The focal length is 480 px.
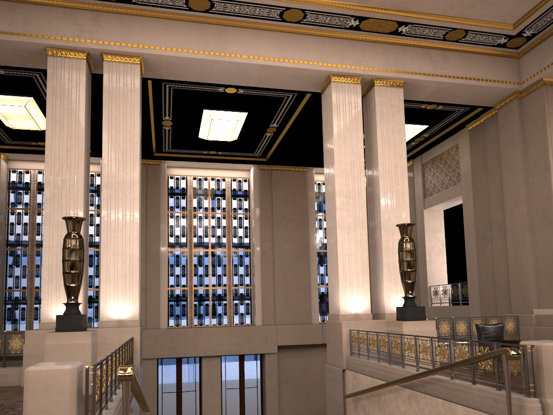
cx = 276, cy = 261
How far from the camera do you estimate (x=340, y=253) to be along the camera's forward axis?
10.1m

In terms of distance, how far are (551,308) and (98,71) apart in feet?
36.8

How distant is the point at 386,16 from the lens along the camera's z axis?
9.89 m

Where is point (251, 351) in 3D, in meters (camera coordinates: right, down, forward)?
(-0.84, 2.97, 15.83)

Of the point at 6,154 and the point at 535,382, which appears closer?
the point at 535,382

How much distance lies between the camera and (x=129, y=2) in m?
9.26

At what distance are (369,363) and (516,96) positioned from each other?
25.5ft

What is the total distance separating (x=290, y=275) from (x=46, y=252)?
928 cm

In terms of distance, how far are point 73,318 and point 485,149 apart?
36.3 ft

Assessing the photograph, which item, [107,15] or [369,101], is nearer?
[107,15]

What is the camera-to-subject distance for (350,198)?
1030 cm

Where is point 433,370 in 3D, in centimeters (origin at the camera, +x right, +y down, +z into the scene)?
(198, 137, 601)

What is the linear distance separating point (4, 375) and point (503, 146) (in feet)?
39.9

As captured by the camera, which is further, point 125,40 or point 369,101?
point 369,101

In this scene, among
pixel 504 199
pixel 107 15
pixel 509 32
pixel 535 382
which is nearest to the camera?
pixel 535 382

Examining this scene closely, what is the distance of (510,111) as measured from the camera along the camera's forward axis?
11.8 meters

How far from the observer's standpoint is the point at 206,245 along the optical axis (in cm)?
1687

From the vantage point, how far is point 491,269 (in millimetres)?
12669

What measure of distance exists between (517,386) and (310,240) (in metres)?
10.7

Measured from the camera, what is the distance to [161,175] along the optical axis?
637 inches

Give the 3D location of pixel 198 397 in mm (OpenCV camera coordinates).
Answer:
(-2603, 4510, 15871)

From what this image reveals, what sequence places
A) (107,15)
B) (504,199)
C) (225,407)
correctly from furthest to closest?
(225,407)
(504,199)
(107,15)

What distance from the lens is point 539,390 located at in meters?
4.93
